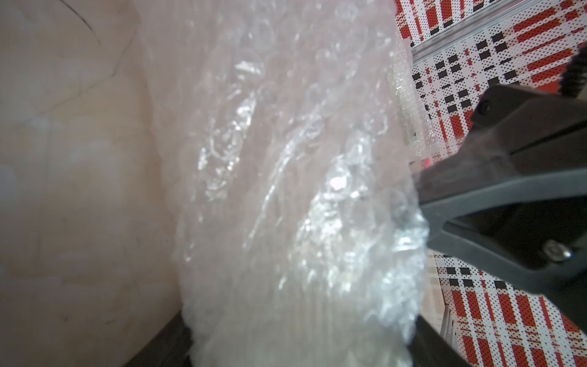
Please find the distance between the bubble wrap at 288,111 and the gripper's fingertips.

8.0 cm

